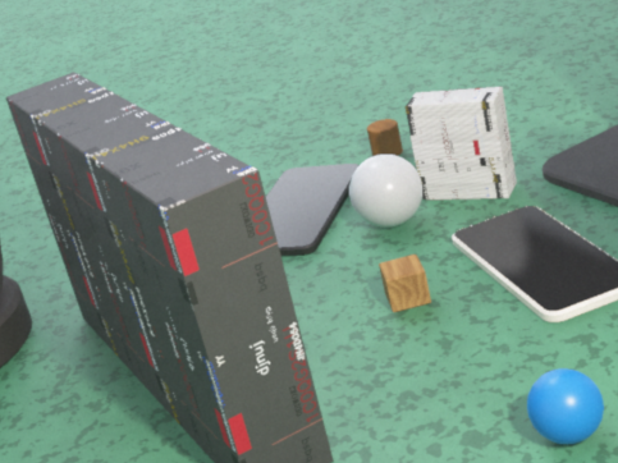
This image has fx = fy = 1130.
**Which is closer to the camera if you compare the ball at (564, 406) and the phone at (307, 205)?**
The ball

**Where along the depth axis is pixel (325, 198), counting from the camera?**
~948 millimeters

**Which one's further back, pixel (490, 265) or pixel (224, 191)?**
Pixel (490, 265)

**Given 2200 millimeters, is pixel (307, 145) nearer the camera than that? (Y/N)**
Y

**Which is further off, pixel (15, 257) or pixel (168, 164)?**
Pixel (15, 257)

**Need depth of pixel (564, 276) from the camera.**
~755 millimeters

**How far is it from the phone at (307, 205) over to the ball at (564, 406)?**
~392 millimeters

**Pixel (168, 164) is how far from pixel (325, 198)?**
~362 millimeters

